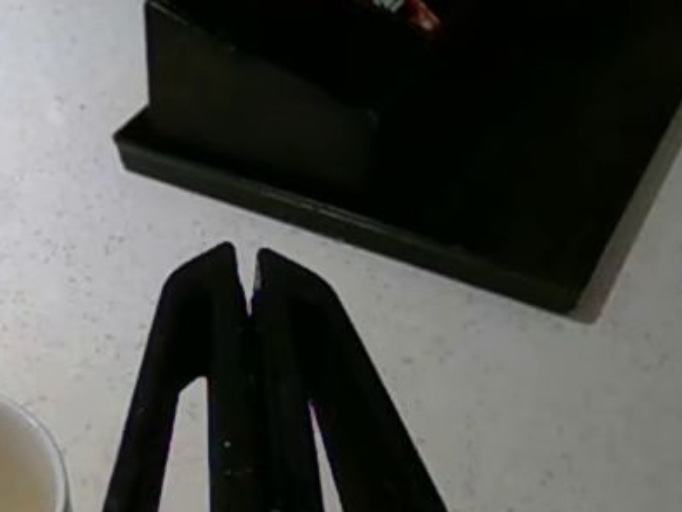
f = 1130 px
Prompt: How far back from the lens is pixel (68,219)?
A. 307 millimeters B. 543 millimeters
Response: B

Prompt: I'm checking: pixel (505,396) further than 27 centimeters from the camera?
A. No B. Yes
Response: B

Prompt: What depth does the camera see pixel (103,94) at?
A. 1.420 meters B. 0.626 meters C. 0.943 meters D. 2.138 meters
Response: B

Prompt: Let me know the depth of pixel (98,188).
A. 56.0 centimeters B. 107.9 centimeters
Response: A

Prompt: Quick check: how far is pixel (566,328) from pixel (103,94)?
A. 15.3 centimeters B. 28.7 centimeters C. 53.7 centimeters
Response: B

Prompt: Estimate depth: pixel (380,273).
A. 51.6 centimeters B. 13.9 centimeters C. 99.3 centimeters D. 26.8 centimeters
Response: A

